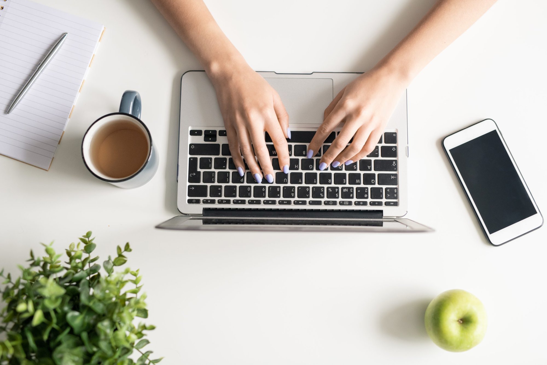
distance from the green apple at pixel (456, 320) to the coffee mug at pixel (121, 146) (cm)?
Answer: Roughly 47.3 cm.
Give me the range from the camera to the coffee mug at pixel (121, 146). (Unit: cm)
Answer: 48.9 cm from the camera.
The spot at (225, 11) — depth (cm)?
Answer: Maybe 54.2 cm.
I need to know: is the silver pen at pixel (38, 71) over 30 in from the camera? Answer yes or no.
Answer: no
